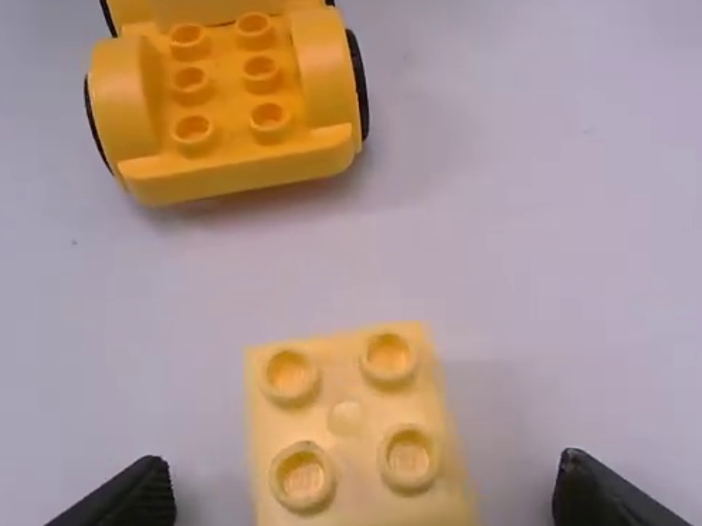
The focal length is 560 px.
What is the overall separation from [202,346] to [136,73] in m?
0.06

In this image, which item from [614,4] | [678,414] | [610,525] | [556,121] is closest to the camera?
[610,525]

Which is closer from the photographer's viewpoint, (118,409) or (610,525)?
(610,525)

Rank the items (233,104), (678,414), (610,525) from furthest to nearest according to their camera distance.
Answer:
(233,104)
(678,414)
(610,525)

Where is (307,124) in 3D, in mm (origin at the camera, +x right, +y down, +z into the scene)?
(-10, -30, 123)

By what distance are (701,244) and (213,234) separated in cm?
11.3

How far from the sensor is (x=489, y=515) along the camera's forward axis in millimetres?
97

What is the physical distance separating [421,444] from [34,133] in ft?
0.44

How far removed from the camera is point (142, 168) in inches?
4.66

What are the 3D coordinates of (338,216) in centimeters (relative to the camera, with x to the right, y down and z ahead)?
(-0.3, -1.1, 13.4)

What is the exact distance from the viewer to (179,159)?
119 millimetres

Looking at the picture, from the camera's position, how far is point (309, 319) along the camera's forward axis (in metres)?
0.12

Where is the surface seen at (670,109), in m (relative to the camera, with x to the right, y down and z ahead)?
(0.086, -0.041, 0.149)

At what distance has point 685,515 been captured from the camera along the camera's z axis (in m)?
0.10

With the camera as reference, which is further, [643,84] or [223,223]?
[643,84]

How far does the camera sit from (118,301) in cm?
12.4

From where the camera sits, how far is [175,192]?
0.401 ft

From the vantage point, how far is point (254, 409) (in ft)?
0.29

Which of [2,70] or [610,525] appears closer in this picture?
[610,525]

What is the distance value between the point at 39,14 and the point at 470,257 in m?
0.16

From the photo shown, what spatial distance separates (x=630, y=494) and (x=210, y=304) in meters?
0.09

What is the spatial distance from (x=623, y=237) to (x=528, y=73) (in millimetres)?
58

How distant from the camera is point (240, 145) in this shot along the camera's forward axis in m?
0.12
